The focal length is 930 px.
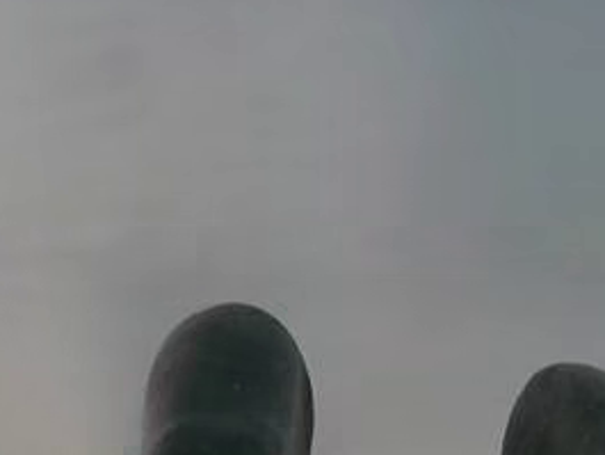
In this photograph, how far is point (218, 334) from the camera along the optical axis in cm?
9.2

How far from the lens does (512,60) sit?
0.33 metres

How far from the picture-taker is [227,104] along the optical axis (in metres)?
0.33

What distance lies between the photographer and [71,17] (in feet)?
1.03

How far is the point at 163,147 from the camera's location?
34.1 centimetres
